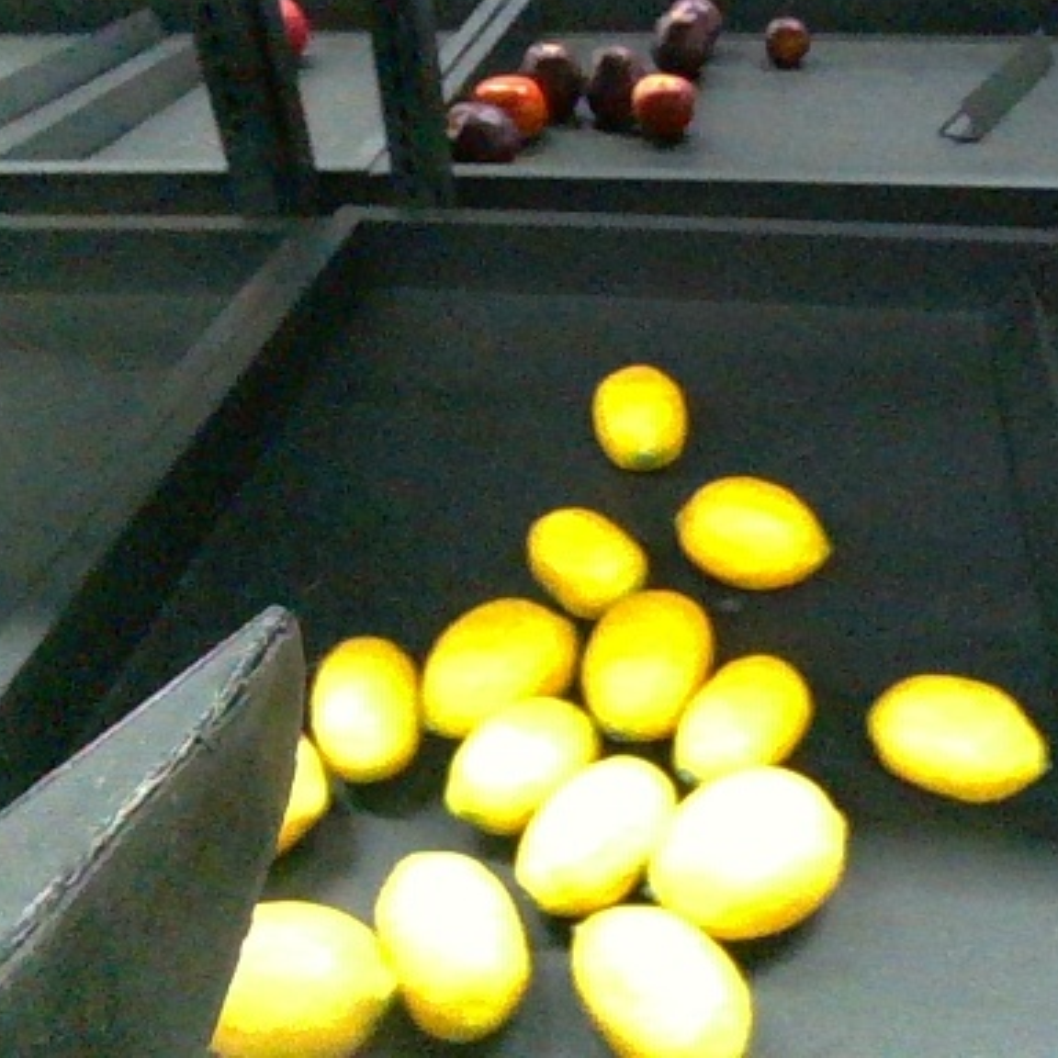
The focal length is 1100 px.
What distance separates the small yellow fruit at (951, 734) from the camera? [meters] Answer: 0.518
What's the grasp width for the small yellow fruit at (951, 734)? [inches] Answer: 2.2
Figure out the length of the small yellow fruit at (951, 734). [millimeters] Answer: 85
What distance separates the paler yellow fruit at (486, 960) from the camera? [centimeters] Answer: 42.1
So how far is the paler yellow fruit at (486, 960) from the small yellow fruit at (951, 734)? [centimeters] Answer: 23.4
